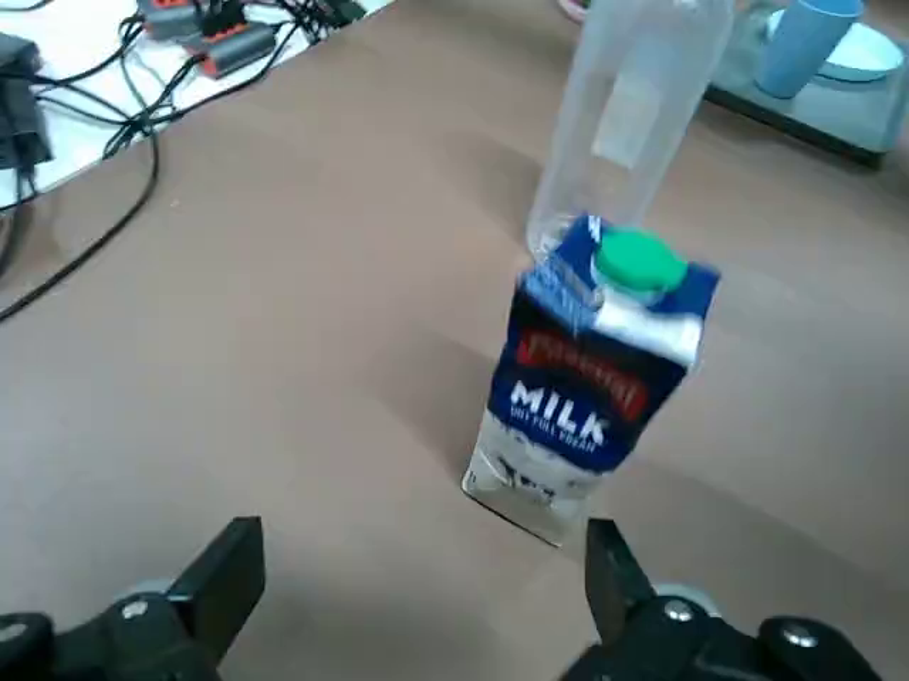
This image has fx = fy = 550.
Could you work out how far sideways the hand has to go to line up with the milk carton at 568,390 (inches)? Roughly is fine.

right: 2 inches

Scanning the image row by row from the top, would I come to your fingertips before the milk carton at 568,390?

no

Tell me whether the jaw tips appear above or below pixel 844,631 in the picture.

above

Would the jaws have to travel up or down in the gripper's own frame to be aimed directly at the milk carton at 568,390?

up

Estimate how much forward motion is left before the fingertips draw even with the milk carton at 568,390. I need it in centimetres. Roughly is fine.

8 centimetres

